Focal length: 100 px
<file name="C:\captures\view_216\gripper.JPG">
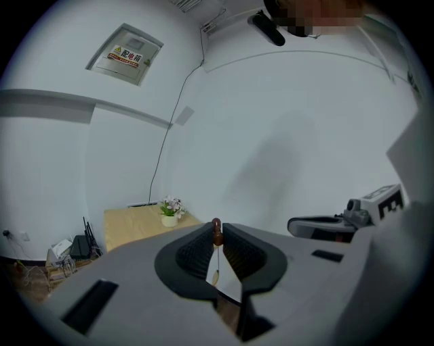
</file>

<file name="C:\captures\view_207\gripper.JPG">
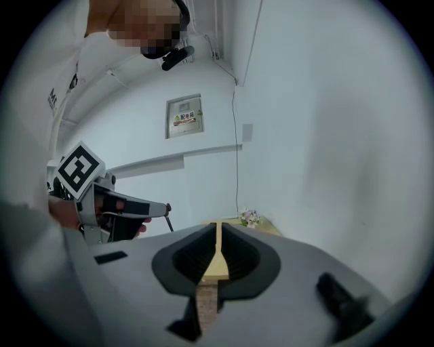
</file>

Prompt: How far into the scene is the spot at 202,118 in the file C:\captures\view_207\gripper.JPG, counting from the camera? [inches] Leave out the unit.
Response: 43.5

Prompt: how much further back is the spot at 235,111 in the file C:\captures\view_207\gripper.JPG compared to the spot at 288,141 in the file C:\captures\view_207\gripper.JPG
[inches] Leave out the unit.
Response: 22.8

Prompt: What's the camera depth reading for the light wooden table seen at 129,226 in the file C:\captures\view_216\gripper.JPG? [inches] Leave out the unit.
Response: 16.9

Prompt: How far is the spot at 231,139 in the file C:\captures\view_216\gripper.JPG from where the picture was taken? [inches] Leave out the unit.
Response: 24.9

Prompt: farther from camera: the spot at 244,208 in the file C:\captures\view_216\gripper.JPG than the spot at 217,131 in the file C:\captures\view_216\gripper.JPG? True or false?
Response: False.

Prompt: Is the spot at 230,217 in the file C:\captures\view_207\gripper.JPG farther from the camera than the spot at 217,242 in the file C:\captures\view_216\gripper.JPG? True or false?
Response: True.

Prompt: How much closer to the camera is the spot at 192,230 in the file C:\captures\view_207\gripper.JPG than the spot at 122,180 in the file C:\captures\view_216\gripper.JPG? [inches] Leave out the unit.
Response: 21.0

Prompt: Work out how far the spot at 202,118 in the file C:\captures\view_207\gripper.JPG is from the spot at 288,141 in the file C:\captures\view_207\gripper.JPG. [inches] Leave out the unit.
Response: 38.4

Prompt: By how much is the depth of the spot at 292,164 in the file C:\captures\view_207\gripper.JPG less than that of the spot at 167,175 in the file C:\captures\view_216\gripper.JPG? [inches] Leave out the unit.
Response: 17.8

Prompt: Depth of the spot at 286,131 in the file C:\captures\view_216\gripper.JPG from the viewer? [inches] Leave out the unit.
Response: 18.0

